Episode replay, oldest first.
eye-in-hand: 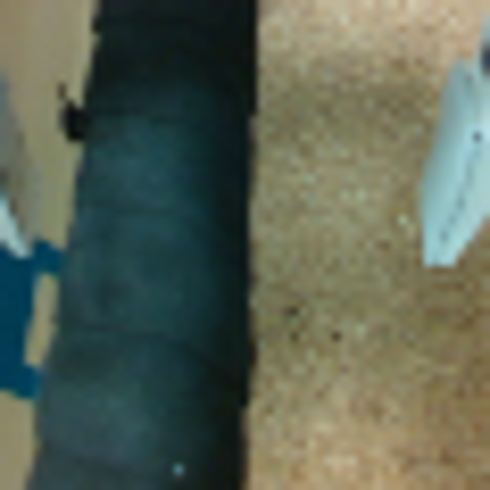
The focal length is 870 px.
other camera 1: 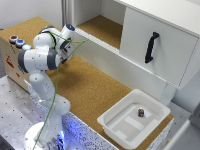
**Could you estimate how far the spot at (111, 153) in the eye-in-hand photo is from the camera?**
12.7 cm

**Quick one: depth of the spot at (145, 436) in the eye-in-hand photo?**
10.8 cm

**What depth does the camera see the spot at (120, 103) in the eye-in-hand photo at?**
13.0 cm

